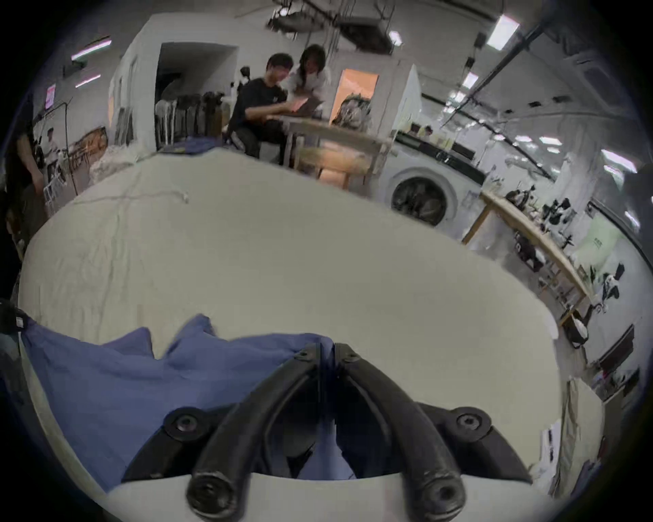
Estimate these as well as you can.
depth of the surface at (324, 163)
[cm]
~135.5 cm
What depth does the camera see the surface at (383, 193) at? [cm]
~113.9 cm
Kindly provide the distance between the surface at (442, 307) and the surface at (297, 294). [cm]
~30.8 cm
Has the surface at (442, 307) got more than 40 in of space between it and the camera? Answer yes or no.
no
